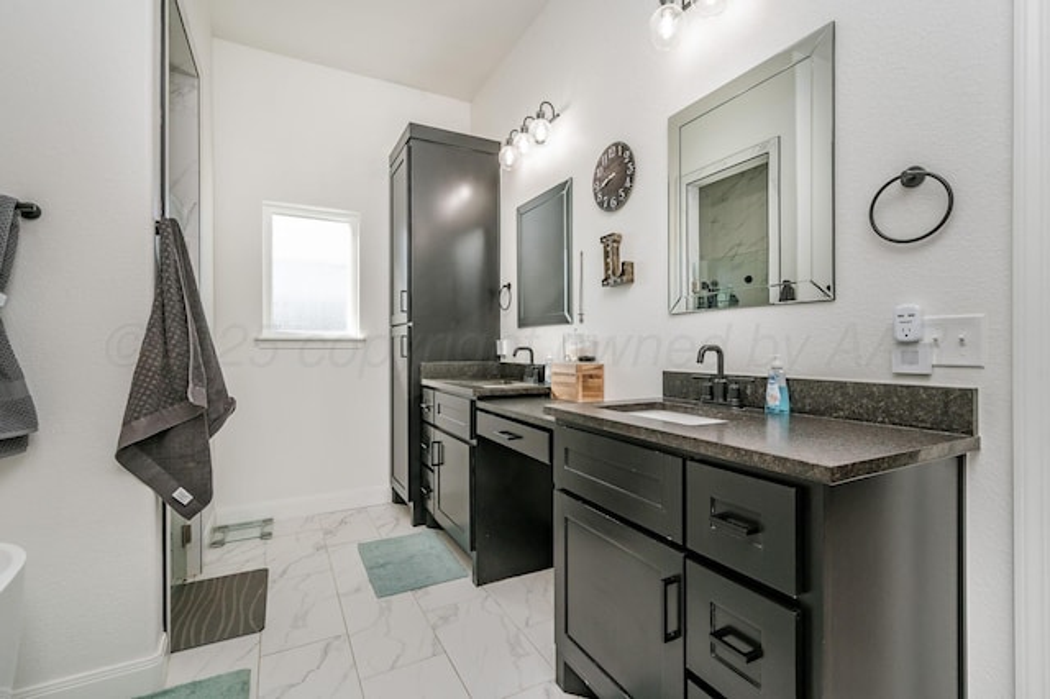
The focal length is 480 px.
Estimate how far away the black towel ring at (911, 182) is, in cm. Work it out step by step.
Endpoints: (868, 206), (954, 206)
True size: about 20.5 cm
Size in the image = 954 - 868 = 86 px
Distance = focal length * true size / size in the image = 480 * 20.5 / 86 = 114.4 cm
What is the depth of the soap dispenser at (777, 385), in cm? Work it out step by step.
Endpoints: (777, 355), (777, 415)
True size: about 17.8 cm
Size in the image = 415 - 355 = 60 px
Distance = focal length * true size / size in the image = 480 * 17.8 / 60 = 142.4 cm
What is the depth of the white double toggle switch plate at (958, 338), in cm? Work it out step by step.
Endpoints: (924, 341), (985, 341)
True size: about 13.9 cm
Size in the image = 985 - 924 = 61 px
Distance = focal length * true size / size in the image = 480 * 13.9 / 61 = 109.4 cm
